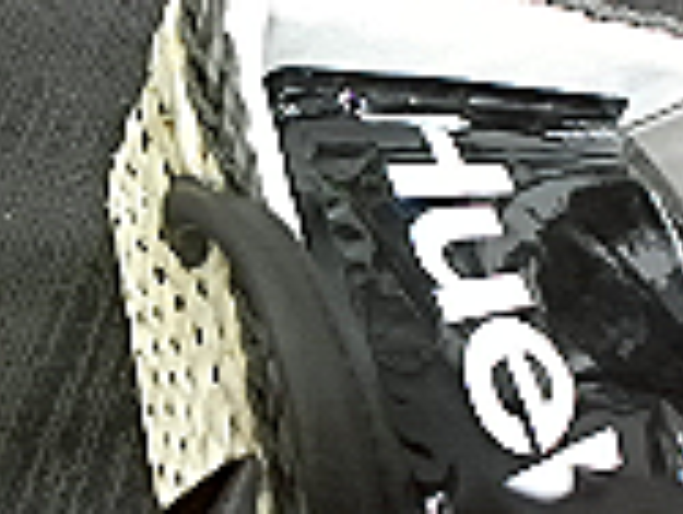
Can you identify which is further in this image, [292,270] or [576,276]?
[576,276]

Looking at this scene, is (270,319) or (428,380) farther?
(428,380)

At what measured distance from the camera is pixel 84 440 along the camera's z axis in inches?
9.41

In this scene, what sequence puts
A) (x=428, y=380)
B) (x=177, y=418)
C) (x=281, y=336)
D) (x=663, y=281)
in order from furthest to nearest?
(x=663, y=281)
(x=177, y=418)
(x=428, y=380)
(x=281, y=336)

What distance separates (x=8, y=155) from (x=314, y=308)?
0.242 metres

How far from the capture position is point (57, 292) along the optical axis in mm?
247

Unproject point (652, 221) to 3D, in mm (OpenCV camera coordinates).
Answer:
(169, -19, 272)

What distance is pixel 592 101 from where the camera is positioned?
315 mm

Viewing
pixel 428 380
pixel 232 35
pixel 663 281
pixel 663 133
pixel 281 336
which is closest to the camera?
pixel 281 336

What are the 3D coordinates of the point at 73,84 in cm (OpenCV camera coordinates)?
(-15.2, -9.8, 27.4)

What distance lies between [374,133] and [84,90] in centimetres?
18.2

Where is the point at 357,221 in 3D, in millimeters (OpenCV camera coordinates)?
(6, -13, 180)

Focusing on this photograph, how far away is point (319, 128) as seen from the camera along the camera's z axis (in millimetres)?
195

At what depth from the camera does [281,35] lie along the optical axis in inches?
7.07

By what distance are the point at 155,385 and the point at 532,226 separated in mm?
187

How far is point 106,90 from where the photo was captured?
0.283 m

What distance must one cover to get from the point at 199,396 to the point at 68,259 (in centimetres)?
13.0

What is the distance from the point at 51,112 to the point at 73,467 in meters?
0.189

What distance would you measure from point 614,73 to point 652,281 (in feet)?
0.410

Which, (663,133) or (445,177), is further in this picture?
(663,133)

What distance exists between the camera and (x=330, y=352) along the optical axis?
0.267ft

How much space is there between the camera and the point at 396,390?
0.513 feet

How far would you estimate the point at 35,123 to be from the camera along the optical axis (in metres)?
0.259
